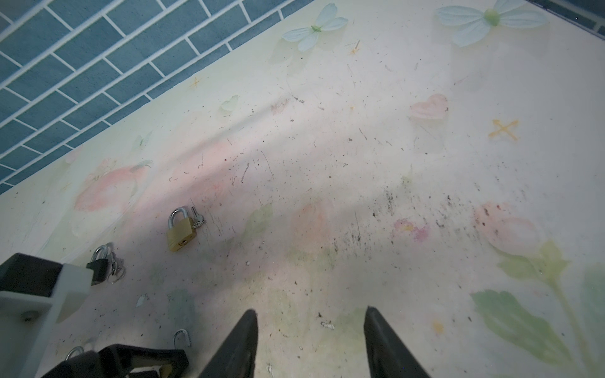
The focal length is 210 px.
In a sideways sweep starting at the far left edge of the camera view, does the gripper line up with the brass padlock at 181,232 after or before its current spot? Before.
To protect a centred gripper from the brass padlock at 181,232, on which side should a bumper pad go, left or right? Left.
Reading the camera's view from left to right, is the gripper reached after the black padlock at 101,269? Yes.
